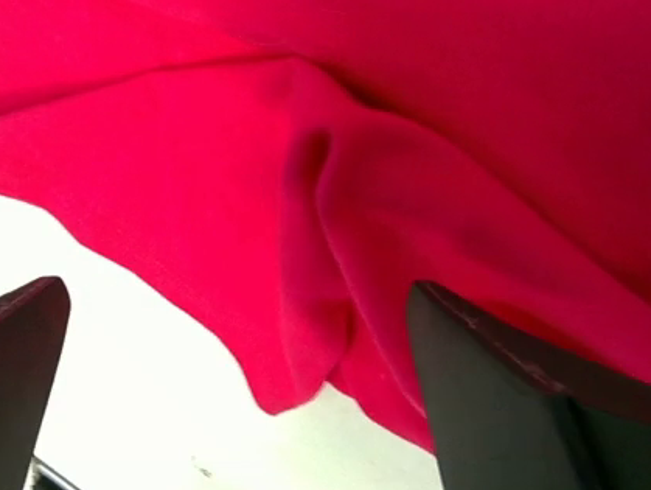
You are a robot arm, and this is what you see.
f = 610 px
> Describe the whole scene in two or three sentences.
A piece of bright red cloth with soft folds covers most of the view, with its wavy edge lying over a white surface. Two dark gripper fingers reach in from the lower left and lower right. The red looks darker toward the upper right, and there is a small dark mark on the white surface near the bottom.
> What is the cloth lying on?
The cloth is lying on a white surface.
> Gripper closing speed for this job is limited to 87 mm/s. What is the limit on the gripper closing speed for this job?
The gripper closing speed is limited to 87 mm/s.
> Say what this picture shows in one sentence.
The picture shows a close view of wrinkled red fabric on a white surface, with the dark fingers of a gripper at the sides.
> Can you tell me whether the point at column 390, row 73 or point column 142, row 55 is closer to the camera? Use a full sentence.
Comparing the point at column 390, row 73 and point column 142, row 55, the smaller distance from the camera belongs to the point at column 390, row 73.
